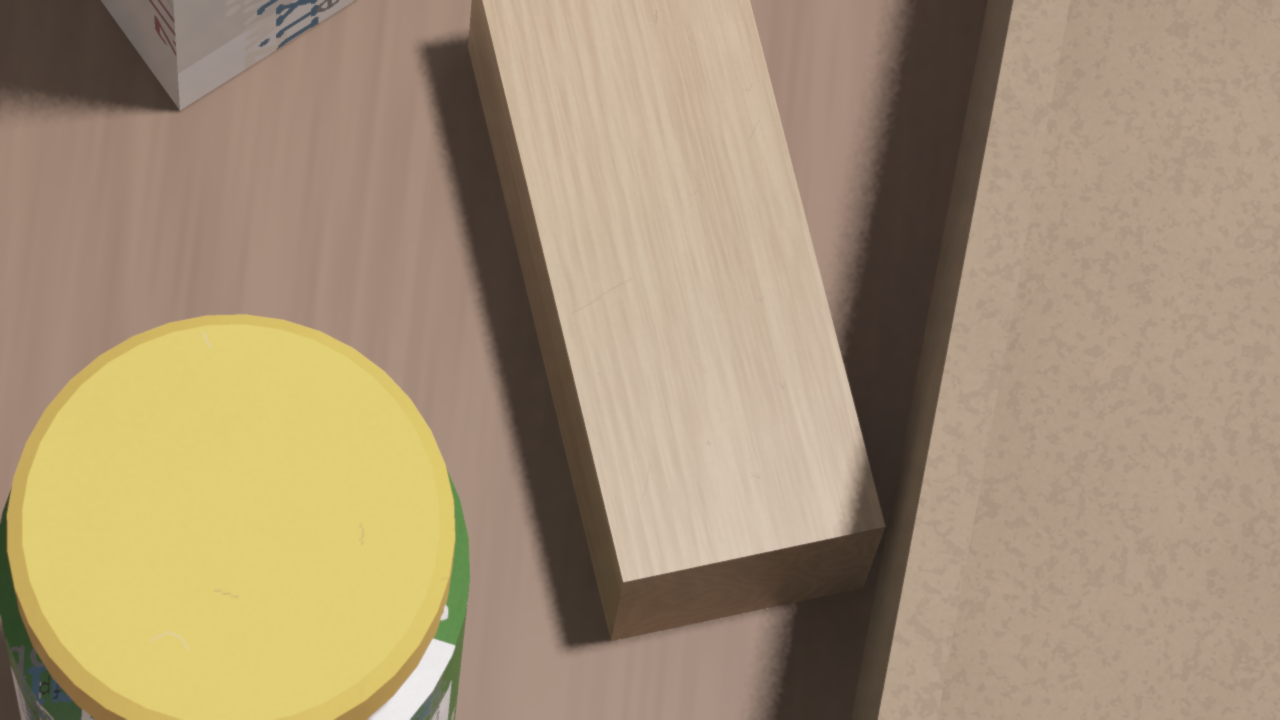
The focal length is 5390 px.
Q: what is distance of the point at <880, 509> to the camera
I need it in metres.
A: about 0.794 meters
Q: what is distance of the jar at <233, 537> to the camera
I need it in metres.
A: about 0.684 meters
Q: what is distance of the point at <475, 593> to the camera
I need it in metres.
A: about 0.821 meters
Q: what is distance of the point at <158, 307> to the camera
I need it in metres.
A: about 0.832 meters
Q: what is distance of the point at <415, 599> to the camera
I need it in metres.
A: about 0.683 meters
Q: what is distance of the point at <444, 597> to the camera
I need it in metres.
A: about 0.689 meters
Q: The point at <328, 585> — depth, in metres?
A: about 0.682 meters
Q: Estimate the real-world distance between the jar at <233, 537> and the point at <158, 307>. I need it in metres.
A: about 0.153 meters
